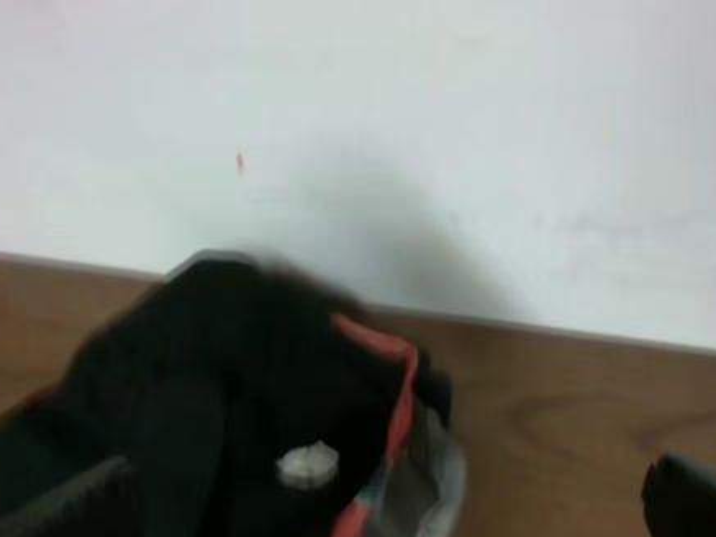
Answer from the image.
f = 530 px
### how far left-right is the black garment seen at (223, 379) relative to the hand
[centimeters] Number only. Use signs: + is right.
-10.8

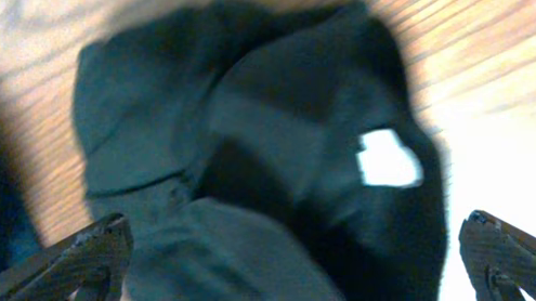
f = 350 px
### how far left-right is the small white tag seen at (388, 161) relative to the hand
[centimeters] Number only. Use signs: + is right.
+5.9

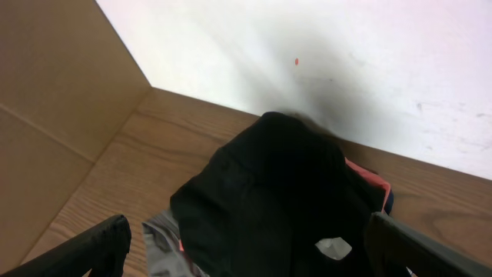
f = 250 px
### how far left-right is the grey garment seen at (167, 262) relative to the hand
[centimeters] Number only. Positive means right.
-9.9

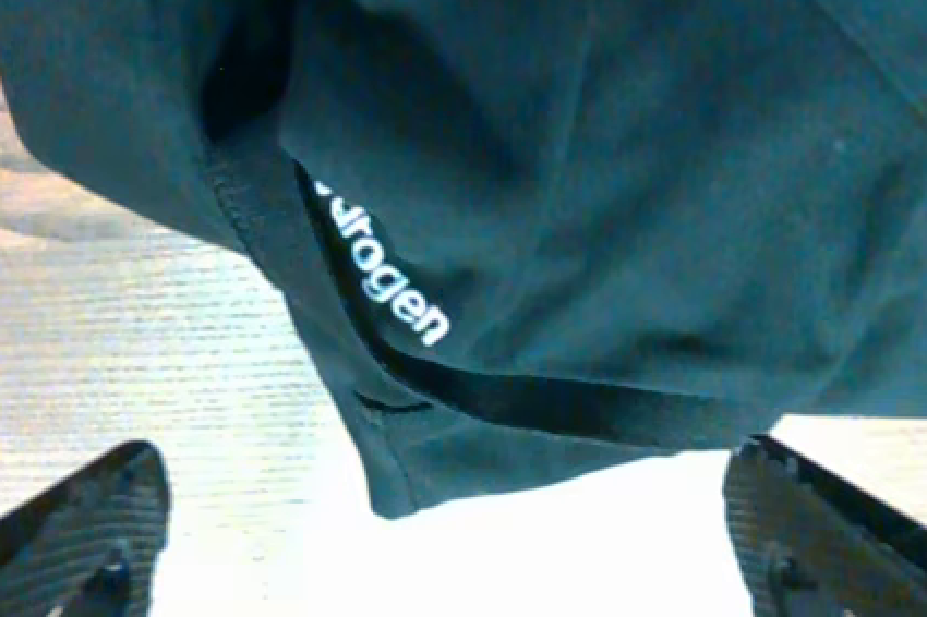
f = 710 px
### how far left-right is the black garment seen at (605, 97) relative to the hand
[centimeters] Number only. Positive means right.
+3.5

